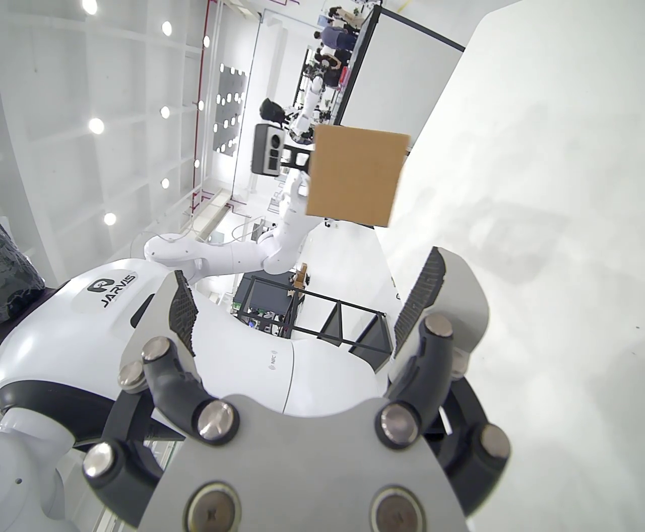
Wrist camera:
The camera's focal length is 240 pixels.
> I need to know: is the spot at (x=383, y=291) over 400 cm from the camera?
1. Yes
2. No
2
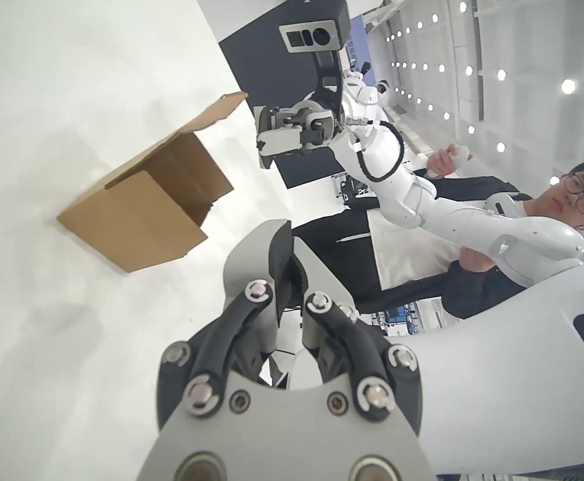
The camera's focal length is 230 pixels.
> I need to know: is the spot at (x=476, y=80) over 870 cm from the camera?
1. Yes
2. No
2
